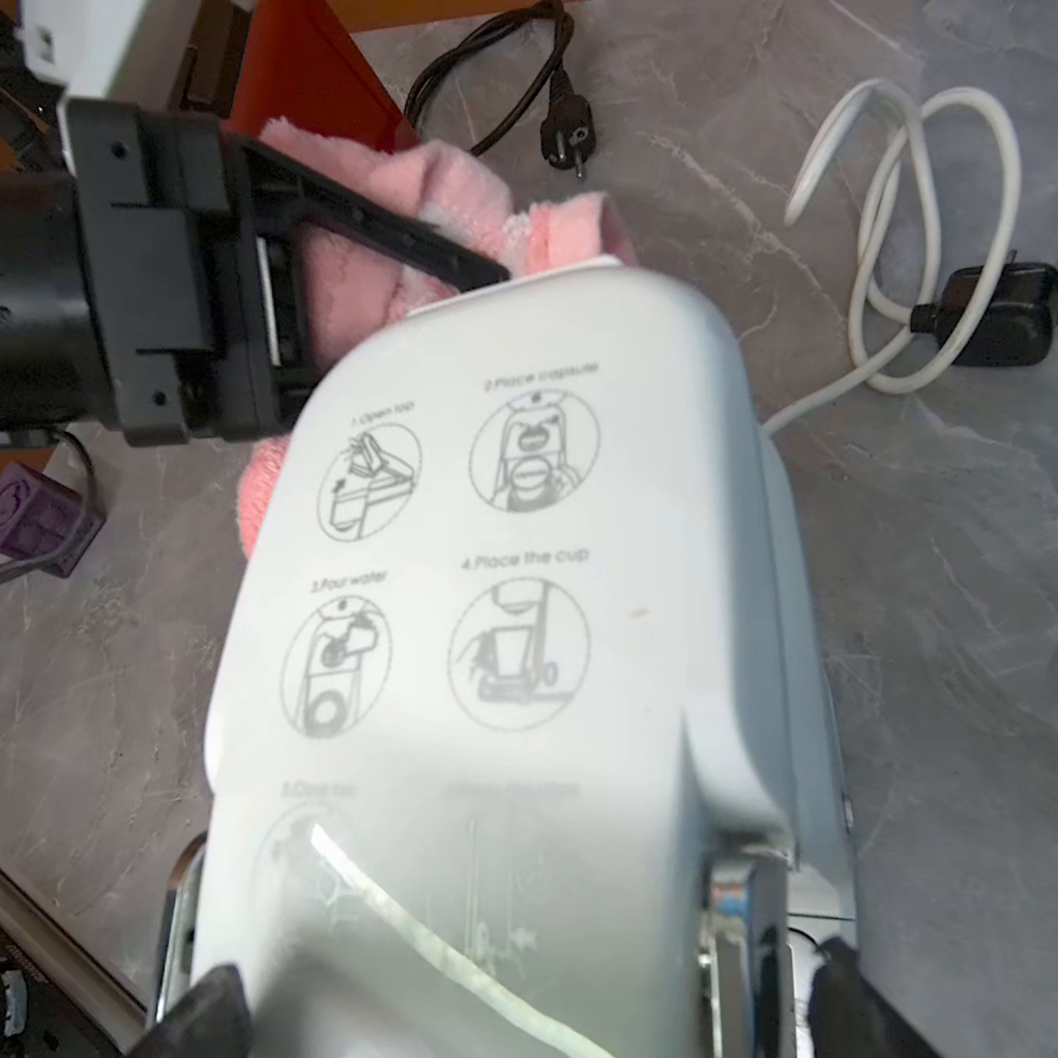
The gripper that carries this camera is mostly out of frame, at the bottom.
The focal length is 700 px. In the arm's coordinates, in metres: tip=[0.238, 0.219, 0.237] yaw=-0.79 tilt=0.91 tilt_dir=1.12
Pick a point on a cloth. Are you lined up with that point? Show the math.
Cloth: at (550, 226)
Going straight down, the gripper lands at: (536, 1003)
Error right in the image ≈ -0.013 m, ignoring height (the point only appears right of the landing spot because of the viewpoint)
Error up in the image ≈ 0.177 m
Image right, in the arm's axes = (cos(yaw), sin(yaw)) = (cos(-0.79), sin(-0.79)) = (0.704, -0.710)
Image up, in the arm's axes = (-sin(yaw), cos(yaw)) = (0.710, 0.704)
Move = error right * image right + error up * image up = -0.013 * (0.704, -0.710) + 0.177 * (0.710, 0.704) = (0.117, 0.134) m
Target = tip + move = (0.238, 0.219) + (0.117, 0.134) = (0.355, 0.353) m
Distance to move = sqrt(0.117^2 + 0.134^2) = 0.178 m
Lined up (within 0.02 m)? 0.178 >= 0.02, so no
